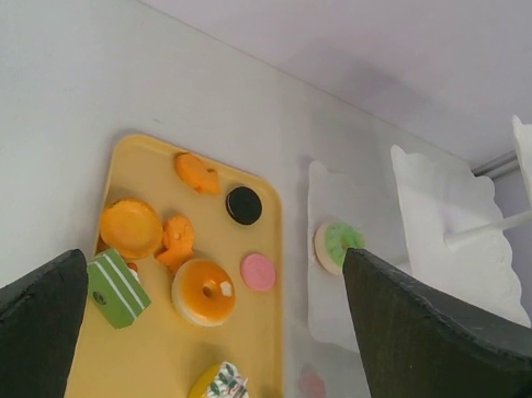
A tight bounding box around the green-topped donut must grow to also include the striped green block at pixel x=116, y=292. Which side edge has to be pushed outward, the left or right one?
left

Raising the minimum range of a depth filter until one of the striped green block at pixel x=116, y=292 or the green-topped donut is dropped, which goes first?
the striped green block

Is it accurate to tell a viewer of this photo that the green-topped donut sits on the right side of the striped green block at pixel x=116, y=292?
yes

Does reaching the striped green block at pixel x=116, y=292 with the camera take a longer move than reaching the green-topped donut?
no

